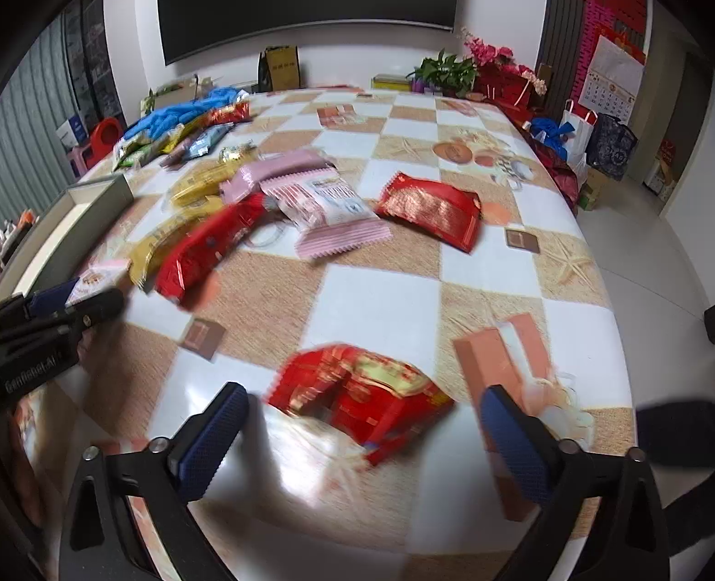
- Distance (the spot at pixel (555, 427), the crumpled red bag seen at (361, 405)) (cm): 9.1
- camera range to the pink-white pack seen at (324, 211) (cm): 15.0
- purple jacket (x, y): Purple jacket not visible.
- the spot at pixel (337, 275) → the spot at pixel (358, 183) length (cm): 9.4
